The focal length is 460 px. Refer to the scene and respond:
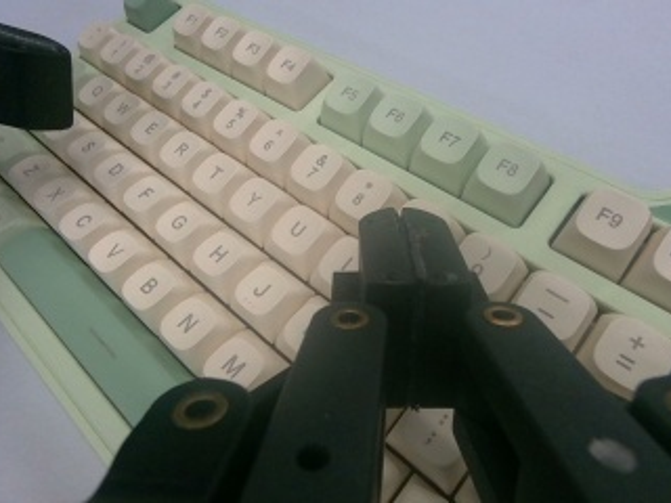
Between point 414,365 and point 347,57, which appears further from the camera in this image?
point 347,57

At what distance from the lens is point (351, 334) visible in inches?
2.71

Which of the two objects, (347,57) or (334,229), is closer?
(334,229)

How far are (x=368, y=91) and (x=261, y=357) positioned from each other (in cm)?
8.7

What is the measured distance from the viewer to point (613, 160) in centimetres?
16.1

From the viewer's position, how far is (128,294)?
131mm

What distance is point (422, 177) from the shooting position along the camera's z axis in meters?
0.134

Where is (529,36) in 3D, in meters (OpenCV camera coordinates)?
(0.089, -0.099, 0.203)

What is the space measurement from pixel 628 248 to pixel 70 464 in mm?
166

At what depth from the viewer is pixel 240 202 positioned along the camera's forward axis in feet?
0.459

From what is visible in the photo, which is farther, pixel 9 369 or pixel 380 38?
pixel 380 38

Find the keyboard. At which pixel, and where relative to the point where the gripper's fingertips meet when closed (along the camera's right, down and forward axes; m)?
(237, 198), offset (-0.046, -0.023, 0.029)

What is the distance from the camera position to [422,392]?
0.261 ft

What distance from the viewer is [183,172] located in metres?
0.153

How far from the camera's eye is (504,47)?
0.665 feet

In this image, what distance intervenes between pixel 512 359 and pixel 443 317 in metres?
0.017

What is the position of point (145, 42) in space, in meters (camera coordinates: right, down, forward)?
(-0.082, -0.090, 0.202)
